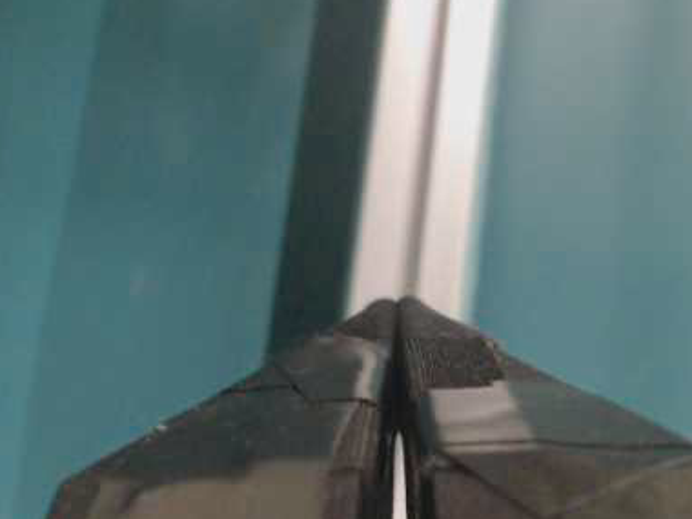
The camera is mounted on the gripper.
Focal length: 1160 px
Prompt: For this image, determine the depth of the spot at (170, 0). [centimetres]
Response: 37.8

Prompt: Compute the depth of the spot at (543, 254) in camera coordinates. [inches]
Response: 14.5

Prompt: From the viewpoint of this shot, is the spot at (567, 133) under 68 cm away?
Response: Yes

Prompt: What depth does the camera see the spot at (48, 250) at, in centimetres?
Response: 35.7

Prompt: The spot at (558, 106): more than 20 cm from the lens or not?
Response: Yes

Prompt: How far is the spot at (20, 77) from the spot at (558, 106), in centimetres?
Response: 17.2

